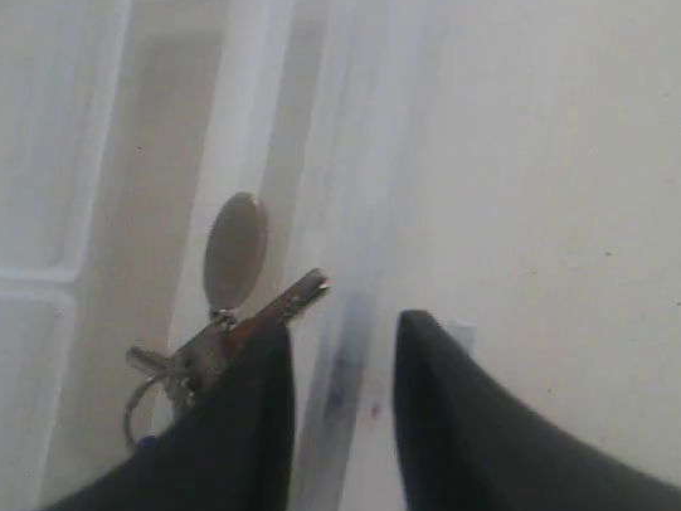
[request] Work out how far the point at x=416, y=129 is from the camera's viewpoint. No need to be exact.
[reply] 27 cm
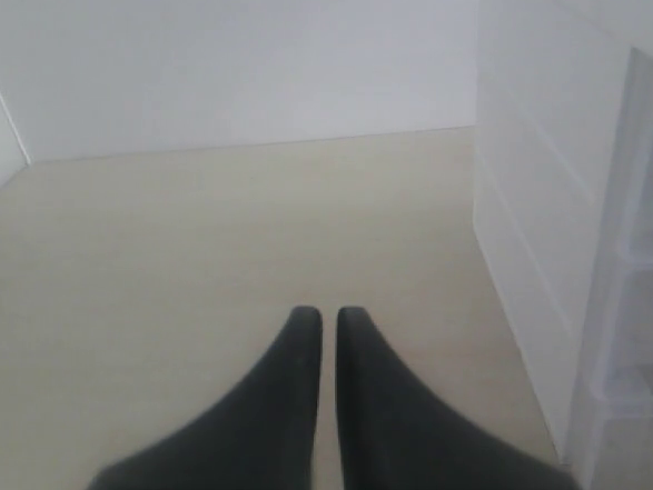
[request] Work out how far the point at x=296, y=51 is from the camera's viewpoint. No need to be exact.
[reply] 62 cm
